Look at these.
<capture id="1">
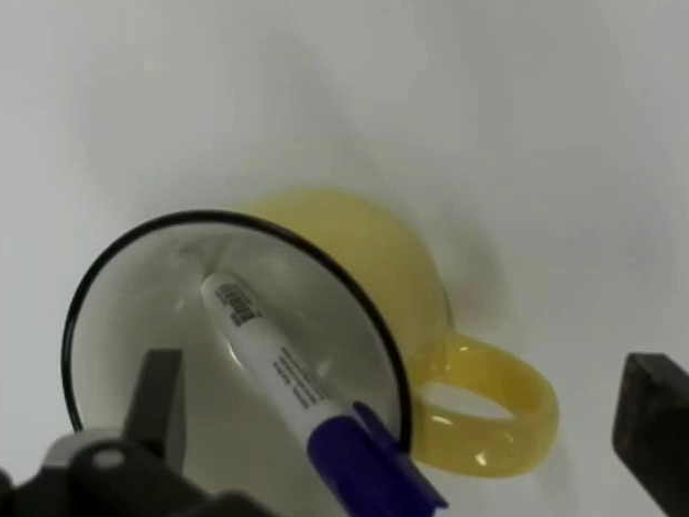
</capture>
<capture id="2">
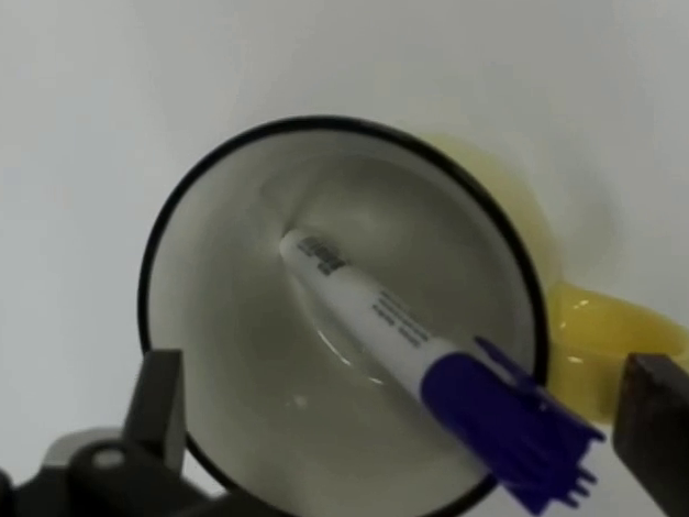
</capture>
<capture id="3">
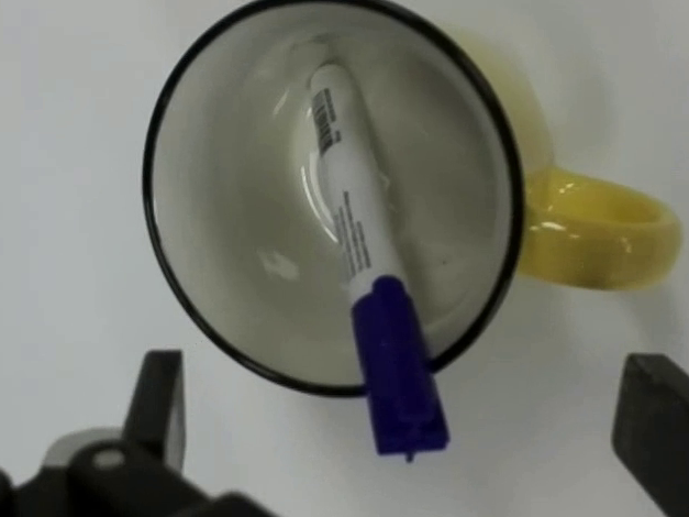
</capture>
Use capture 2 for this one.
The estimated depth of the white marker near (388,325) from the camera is 0.195 metres.
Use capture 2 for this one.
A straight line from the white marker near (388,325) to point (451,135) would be 0.080 metres long.
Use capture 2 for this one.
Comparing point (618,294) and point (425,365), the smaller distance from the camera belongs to point (425,365).
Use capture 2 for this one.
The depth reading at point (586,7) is 0.233 metres.
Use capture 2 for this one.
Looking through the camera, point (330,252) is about 0.235 metres away.
